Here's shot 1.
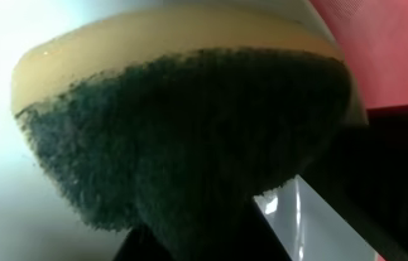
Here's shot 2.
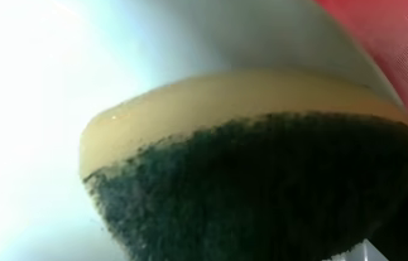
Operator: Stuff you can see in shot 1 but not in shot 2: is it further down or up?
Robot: Down.
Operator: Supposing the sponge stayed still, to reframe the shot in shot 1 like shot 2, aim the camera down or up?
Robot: Up.
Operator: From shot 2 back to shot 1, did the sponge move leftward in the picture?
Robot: Yes.
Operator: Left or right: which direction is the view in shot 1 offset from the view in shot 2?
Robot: Right.
